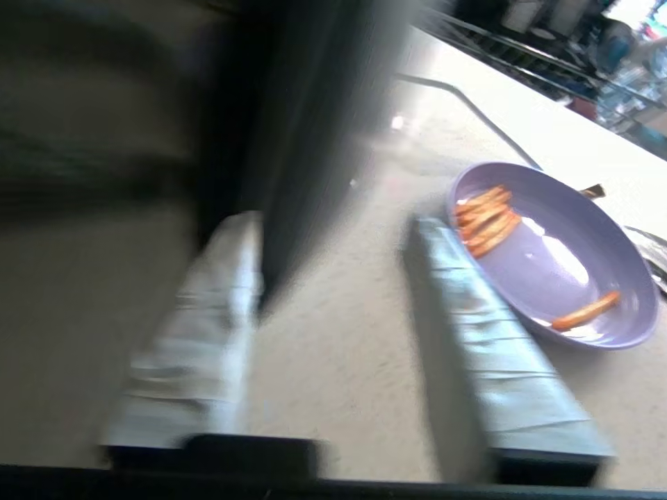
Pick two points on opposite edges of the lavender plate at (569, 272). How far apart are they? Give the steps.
Physical size ≈ 19.6 cm
Edges: (481, 164), (630, 347)
Size in the image = √((630 − 481)² + (347 − 164)²) = 236 px
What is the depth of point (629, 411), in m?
0.331
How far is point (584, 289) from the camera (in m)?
0.402
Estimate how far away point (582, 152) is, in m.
0.555
